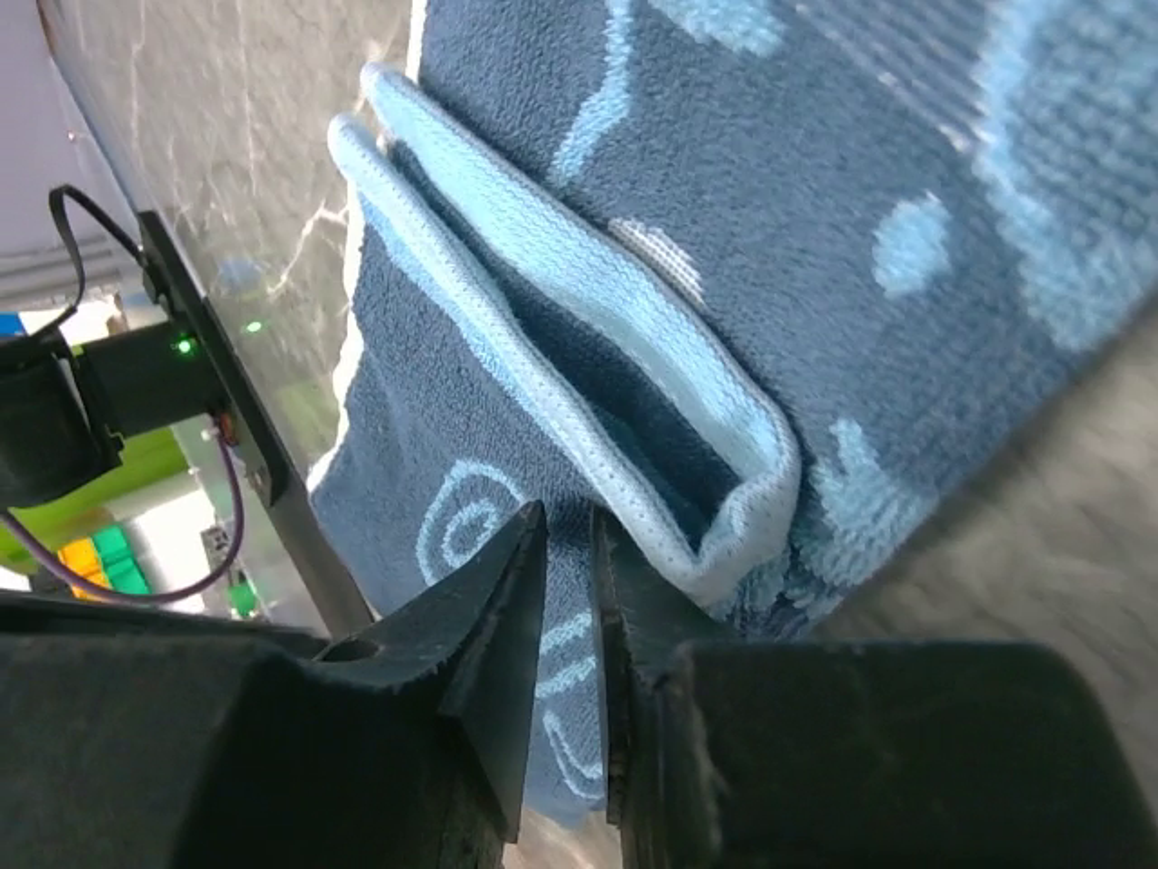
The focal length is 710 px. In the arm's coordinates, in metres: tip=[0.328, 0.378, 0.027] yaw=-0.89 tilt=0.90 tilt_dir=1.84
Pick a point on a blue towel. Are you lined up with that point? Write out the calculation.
Blue towel: at (730, 272)
Where the gripper would land if it went straight down: (567, 519)
Error right in the picture ≈ 0.033 m
Error up in the picture ≈ 0.061 m
Picture right, in the arm's axes = (cos(yaw), sin(yaw)) = (cos(-0.89), sin(-0.89)) = (0.629, -0.777)
Picture up, in the arm's axes = (-sin(yaw), cos(yaw)) = (0.777, 0.629)
Move = error right * picture right + error up * picture up = 0.033 * (0.629, -0.777) + 0.061 * (0.777, 0.629) = (0.068, 0.013) m
New position = tip + move = (0.328, 0.378) + (0.068, 0.013) = (0.396, 0.391) m
Length of the move = sqrt(0.068^2 + 0.013^2) = 0.069 m
Lined up (within 0.02 m)? 0.069 >= 0.02, so no
